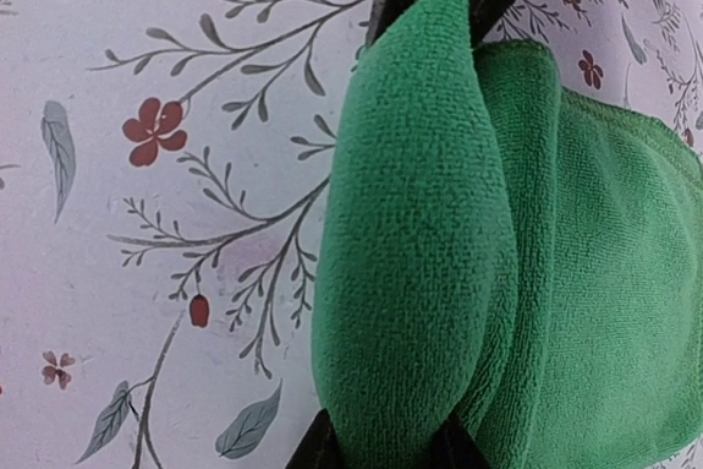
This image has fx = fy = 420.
[request] how far r the fingers from the green towel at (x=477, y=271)
Reply in plain English.
[reply] It's 1.8 inches.
